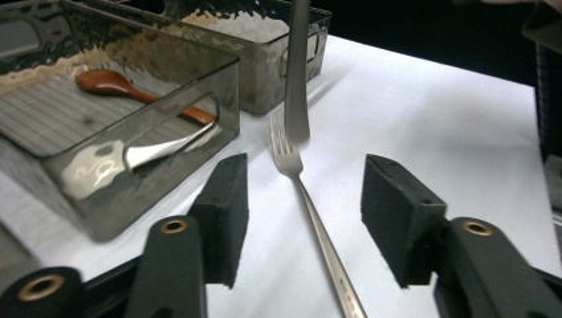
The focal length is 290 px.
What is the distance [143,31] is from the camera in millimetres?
273

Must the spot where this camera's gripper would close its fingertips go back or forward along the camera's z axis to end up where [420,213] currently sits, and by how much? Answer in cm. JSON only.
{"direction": "back", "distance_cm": 4.4}

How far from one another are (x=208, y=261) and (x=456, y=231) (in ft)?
0.197

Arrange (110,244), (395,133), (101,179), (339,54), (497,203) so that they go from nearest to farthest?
(101,179)
(110,244)
(497,203)
(395,133)
(339,54)

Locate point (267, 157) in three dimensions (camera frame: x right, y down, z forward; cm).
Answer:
(-1.3, -0.2, 25.8)

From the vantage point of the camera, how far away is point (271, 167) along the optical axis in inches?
9.79

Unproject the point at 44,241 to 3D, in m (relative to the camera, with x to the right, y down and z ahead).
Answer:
(-0.153, 0.053, 0.184)

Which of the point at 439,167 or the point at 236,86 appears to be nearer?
the point at 236,86

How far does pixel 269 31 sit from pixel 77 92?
0.823ft

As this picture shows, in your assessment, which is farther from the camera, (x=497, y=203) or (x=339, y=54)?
(x=339, y=54)

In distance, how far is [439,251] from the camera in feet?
0.230

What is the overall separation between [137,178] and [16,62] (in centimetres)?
25.8

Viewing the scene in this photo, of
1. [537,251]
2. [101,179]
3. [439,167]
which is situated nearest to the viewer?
[101,179]

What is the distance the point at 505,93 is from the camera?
38.9cm

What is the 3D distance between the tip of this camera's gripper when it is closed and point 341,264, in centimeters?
9.8

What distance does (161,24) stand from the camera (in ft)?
0.965

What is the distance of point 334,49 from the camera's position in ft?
1.475

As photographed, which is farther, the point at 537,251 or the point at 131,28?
the point at 131,28

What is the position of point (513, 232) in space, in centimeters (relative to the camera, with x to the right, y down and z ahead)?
(17.8, 5.6, 21.8)

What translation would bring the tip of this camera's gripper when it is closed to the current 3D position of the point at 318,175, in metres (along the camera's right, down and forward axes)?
(0.023, 0.007, 0.133)

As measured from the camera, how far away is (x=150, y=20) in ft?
0.981

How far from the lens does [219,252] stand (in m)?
0.073

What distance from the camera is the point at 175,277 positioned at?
53mm

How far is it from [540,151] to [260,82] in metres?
0.297

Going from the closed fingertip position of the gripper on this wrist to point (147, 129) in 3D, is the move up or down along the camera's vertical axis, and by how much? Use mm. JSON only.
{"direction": "up", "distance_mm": 26}

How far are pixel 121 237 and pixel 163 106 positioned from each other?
0.092 m

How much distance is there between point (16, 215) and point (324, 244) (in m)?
0.211
